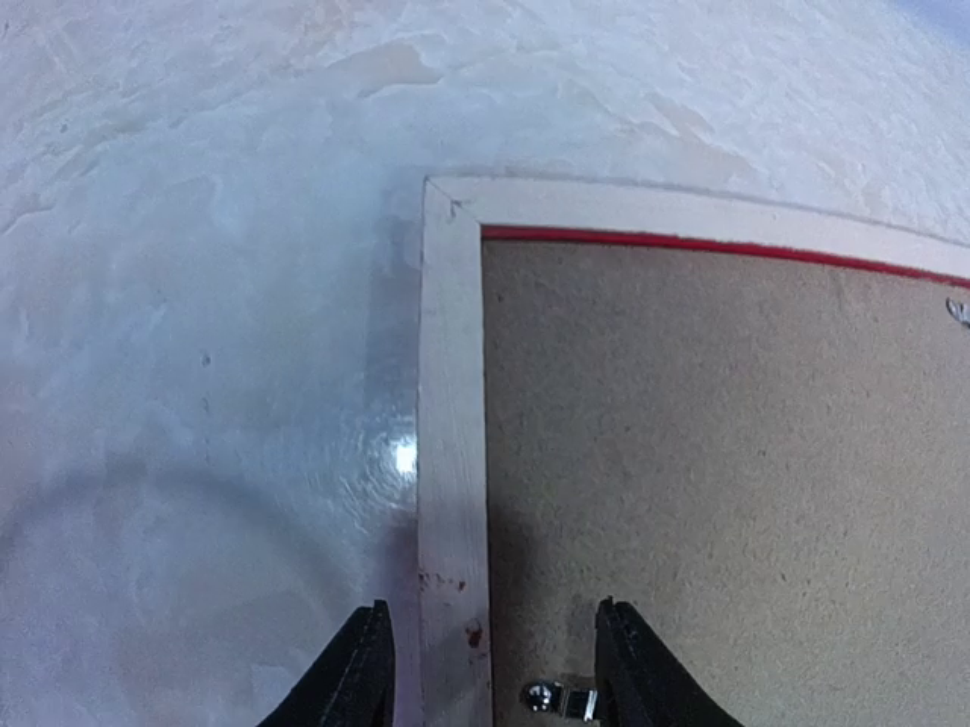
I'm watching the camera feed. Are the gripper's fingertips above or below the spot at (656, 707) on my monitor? In the frame, the gripper's fingertips are above the spot at (656, 707).
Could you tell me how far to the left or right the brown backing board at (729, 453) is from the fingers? 2.6 inches to the right, roughly.
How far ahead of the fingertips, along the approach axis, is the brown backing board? It's 1.9 inches.
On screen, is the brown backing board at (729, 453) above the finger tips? Yes.
